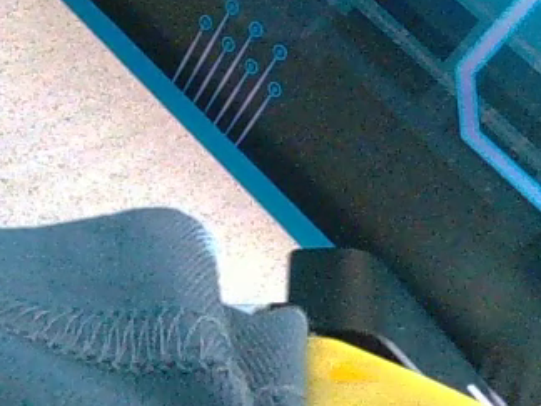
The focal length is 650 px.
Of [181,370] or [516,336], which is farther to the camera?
[516,336]

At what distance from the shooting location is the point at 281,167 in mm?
735

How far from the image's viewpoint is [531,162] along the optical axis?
569 millimetres

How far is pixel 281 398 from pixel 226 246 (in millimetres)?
584

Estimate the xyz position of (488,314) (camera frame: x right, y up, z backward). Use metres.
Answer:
(0.220, -0.112, -0.663)

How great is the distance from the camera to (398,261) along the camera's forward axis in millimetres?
699

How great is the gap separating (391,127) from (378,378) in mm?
572

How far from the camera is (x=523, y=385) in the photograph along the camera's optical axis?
0.68m

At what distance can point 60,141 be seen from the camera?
63.5 centimetres

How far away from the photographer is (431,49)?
57.6cm

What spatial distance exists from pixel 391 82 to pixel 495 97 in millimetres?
99

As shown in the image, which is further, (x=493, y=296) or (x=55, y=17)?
(x=55, y=17)

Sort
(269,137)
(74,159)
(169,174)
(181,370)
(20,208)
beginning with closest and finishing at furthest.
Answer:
(181,370)
(20,208)
(74,159)
(169,174)
(269,137)

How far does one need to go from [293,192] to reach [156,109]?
18.0 centimetres

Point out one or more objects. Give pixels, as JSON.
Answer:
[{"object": "t-shirt", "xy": [4, 321]}]

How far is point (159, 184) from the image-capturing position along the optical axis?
0.66 m

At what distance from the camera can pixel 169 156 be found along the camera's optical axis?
0.69m

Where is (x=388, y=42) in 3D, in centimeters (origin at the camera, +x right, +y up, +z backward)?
(11.1, 15.0, -59.6)
